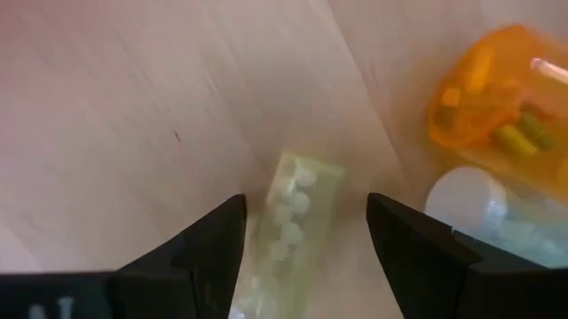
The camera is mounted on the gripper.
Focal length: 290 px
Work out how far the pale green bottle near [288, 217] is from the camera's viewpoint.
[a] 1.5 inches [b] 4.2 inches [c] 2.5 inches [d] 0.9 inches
b
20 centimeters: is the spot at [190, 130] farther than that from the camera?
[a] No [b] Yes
a
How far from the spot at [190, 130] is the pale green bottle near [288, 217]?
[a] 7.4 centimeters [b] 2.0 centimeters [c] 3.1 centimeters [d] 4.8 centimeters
d
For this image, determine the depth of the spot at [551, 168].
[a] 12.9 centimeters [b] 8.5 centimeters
b
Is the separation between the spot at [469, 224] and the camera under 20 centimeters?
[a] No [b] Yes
b
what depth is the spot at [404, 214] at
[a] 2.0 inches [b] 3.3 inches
b
